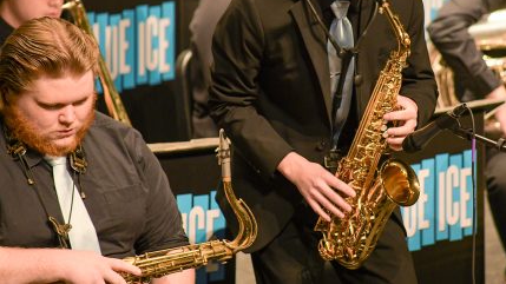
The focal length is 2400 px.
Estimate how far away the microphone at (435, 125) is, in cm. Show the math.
Edge pixels: (402, 149), (468, 109)
True span across the line of sight ≈ 21.3 cm
Apparent span = √((468 - 402)² + (149 - 109)²) = 77 px
Depth = focal length · true span / apparent span = 2400 · 21.3 / 77 = 663.9 cm
